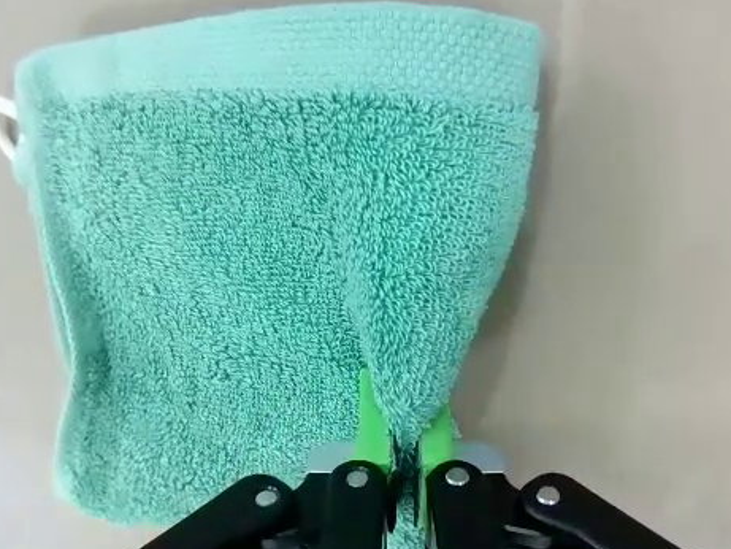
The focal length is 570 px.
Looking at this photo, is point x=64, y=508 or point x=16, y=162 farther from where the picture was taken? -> Point x=64, y=508
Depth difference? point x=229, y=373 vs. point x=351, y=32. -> About 1.8 inches
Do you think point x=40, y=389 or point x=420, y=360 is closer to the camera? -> Point x=420, y=360
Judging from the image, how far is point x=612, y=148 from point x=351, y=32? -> About 2.7 inches
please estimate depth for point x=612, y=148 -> About 5.2 inches
